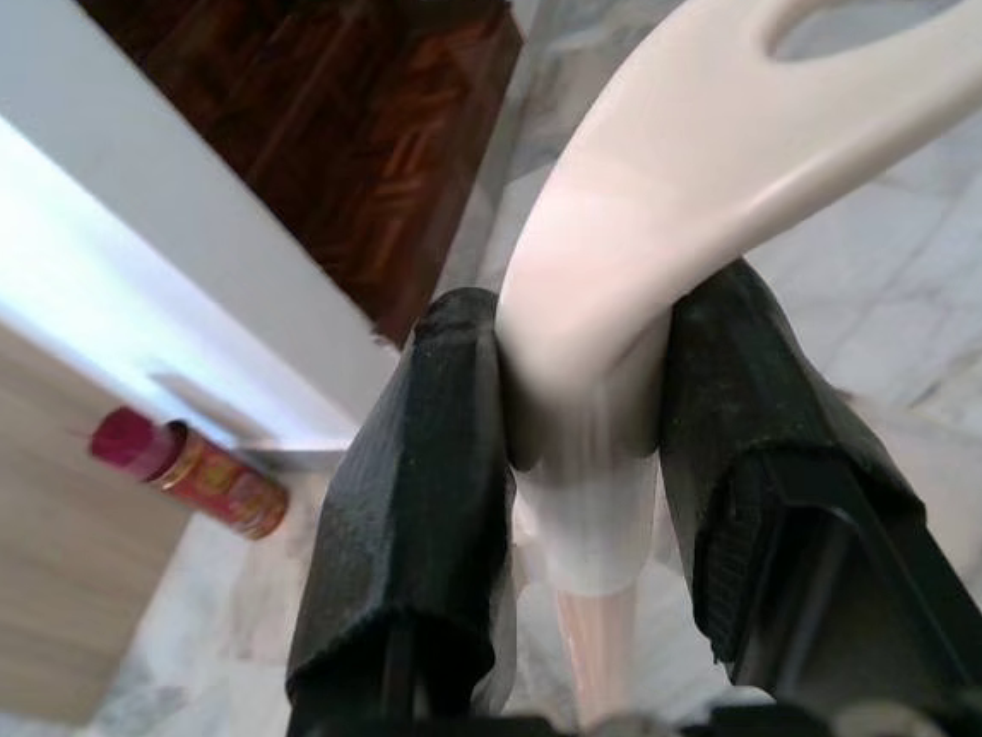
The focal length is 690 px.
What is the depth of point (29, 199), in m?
0.719
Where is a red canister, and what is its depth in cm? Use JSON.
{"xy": [170, 457], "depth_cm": 94.9}
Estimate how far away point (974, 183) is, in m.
0.935
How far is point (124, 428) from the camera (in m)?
0.921
